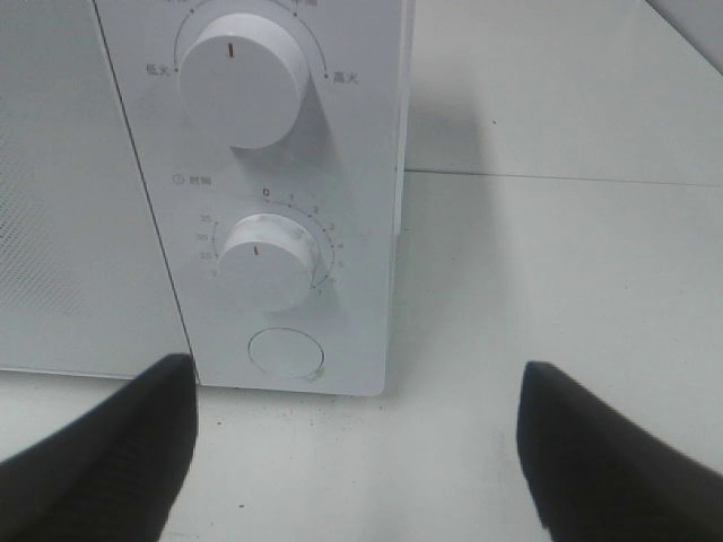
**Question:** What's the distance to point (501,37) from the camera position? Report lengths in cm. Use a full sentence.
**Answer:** Looking through the camera, point (501,37) is about 69.8 cm away.

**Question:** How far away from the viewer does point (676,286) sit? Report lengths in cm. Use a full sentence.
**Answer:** From where the picture was taken, point (676,286) is about 37.4 cm away.

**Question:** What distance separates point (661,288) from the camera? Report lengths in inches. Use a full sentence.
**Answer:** The range from the camera to point (661,288) is 14.6 in.

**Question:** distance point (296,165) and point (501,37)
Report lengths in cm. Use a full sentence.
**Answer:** As the crow flies, point (296,165) to point (501,37) is 58.5 cm.

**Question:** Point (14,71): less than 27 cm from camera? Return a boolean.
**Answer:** True

